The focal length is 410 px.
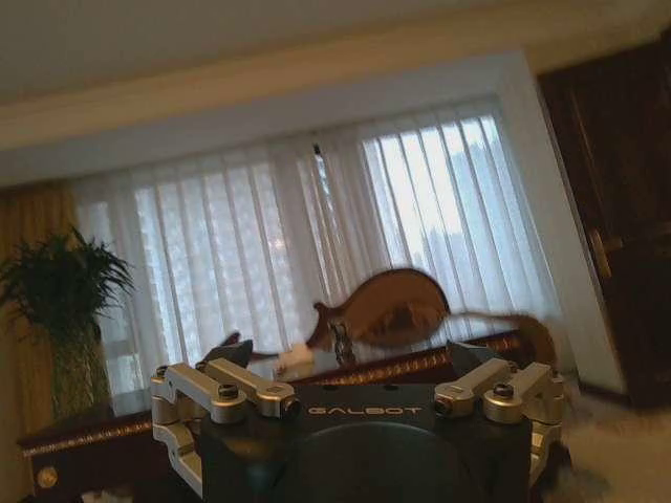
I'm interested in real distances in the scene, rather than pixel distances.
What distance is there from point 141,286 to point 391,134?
90.80 inches

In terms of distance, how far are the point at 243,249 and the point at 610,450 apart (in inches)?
100.40

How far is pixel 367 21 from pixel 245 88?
0.78 metres

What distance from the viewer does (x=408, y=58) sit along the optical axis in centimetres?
239.3

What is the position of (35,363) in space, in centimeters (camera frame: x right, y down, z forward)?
(-209.9, 76.6, 286.3)

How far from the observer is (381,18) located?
2255 millimetres

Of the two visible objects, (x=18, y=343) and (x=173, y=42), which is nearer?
(x=173, y=42)

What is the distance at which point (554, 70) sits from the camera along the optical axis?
7.628ft

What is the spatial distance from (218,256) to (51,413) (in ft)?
5.13

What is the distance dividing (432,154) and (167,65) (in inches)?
79.63

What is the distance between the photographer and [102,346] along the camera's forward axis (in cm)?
303.6

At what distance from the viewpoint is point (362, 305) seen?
2.54 m

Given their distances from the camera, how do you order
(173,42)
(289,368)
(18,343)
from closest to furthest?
1. (289,368)
2. (173,42)
3. (18,343)

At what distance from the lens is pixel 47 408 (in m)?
2.82

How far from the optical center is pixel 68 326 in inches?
92.77

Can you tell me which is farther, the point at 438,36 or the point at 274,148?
the point at 274,148

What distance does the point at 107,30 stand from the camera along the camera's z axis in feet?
6.31

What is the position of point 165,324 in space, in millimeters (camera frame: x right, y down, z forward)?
(-1270, 529, 3106)

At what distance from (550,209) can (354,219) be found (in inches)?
54.07

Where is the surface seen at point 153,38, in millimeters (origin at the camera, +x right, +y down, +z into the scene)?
(-894, -1088, 2032)

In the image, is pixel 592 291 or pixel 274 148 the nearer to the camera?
pixel 592 291

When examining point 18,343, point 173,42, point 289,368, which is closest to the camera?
point 289,368

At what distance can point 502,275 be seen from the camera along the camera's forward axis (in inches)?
125.47
